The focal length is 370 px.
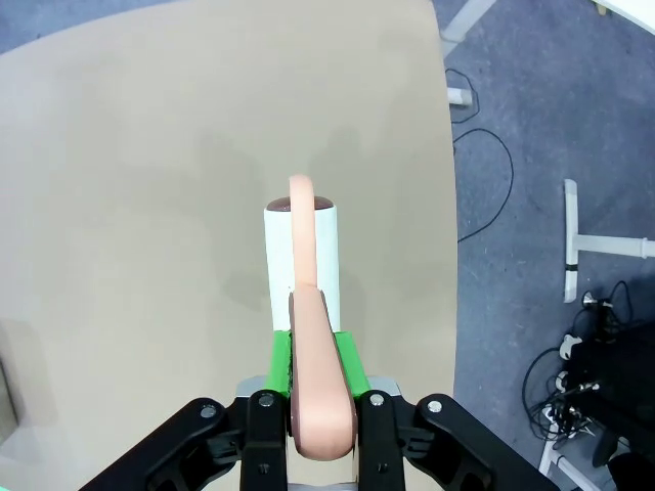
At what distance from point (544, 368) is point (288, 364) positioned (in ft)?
4.66

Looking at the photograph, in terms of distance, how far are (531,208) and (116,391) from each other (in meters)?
1.27

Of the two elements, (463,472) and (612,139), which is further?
(612,139)

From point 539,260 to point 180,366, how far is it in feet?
4.00

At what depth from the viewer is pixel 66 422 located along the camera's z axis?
1.044 ft

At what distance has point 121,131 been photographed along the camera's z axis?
0.998ft

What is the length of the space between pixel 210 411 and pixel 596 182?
154.8cm

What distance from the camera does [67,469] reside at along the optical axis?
0.32 metres

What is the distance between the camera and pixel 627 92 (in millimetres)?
1156

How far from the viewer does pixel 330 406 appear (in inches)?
3.89

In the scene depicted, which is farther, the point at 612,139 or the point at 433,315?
the point at 612,139

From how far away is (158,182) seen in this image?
0.31m

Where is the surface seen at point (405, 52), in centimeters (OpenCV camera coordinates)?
(7.5, -19.5, 31.9)

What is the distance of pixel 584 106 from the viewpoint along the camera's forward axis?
1.14 metres

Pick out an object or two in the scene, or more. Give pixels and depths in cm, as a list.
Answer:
- lint roller (302, 271): 17.6 cm
- table (154, 205): 31.2 cm

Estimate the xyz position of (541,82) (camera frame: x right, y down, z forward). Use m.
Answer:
(0.793, -0.634, 1.116)

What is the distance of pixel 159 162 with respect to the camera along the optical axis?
310 mm

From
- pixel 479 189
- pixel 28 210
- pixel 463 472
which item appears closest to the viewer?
pixel 463 472
